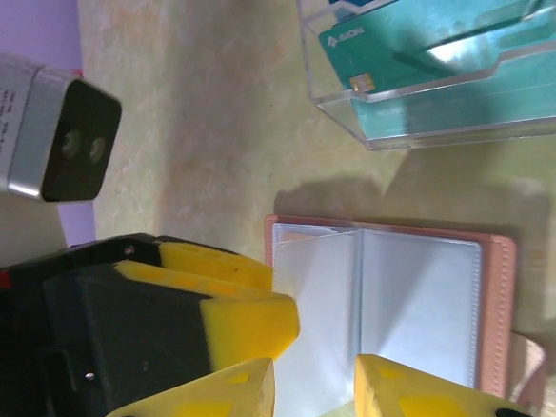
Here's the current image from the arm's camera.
**Question:** fingertips—the teal credit card at (407, 43) distance (inches)? A rough figure will do.
**Answer:** 5 inches.

